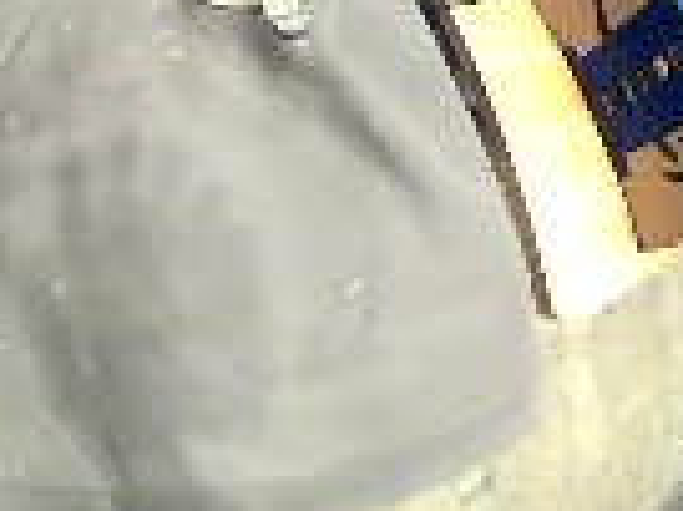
Prompt: Give an estimate of the distance between point (341,108) and point (523,295).
a) 17.0 in
b) 4.6 in
c) 8.8 in
d) 2.4 in
Response: c

Prompt: Let me know the depth of point (371,331).
a) 12.0 in
b) 6.1 in
Response: a

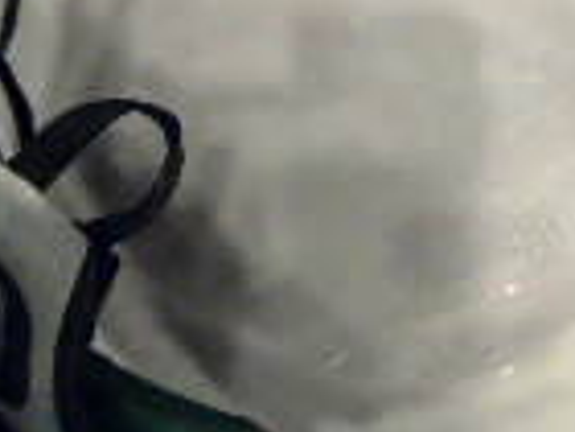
Prompt: Give an estimate of the distance between point (310,117) and point (182,269).
a) 2.2 in
b) 0.7 in
c) 1.3 in
d) 0.4 in
Response: a

Prompt: Let me know the depth of point (462,178).
a) 2.9 in
b) 1.8 in
Response: a

